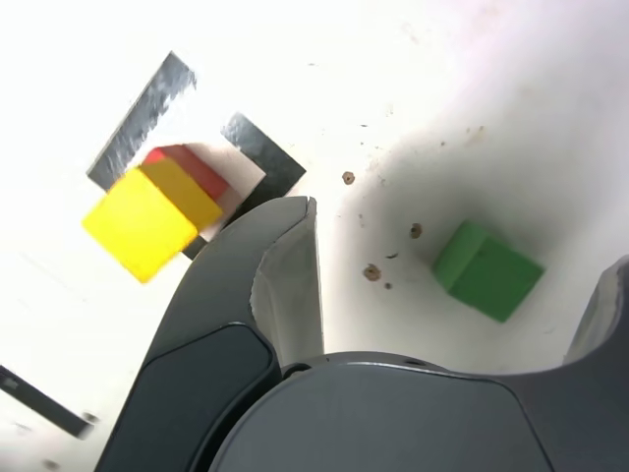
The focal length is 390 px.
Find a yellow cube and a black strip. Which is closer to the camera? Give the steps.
Yellow cube: pixel (155, 208), depth ≈ 16.8 cm
Black strip: pixel (173, 78), depth ≈ 22.9 cm
Depths: 16.8 < 22.9
Closer to the camera: yellow cube
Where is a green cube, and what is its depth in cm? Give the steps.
Location: (489, 277)
Opposite edges: (445, 248), (523, 298)
Size in pixels = sqrt((523 - 445)^2 + (298 - 248)^2) = 93 px
Actual size ≈ 5.3 cm
Distance from the camera = focal length * actual size / size in pixels = 390 * 5.3 / 93 = 22.2 cm
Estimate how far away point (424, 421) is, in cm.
5.3
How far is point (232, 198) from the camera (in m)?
0.247
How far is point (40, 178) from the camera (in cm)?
25.0
